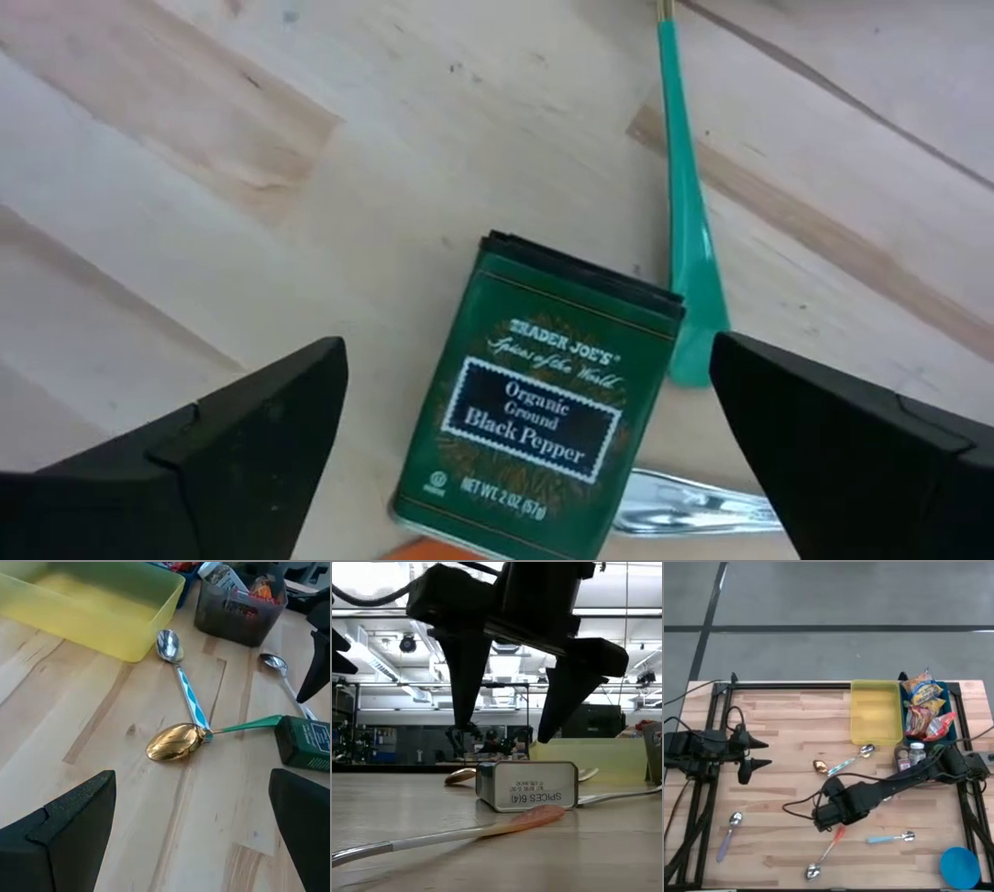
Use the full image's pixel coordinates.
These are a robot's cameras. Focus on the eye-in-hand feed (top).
jaw alignment to the teal spoon handle at (682, 234): right: 4.8 centimetres, then up: 1.3 centimetres
the teal spoon handle at (682, 234) camera depth: 15.7 centimetres
the green black-pepper tin at (535, 395) fingertip range: 2.7 centimetres
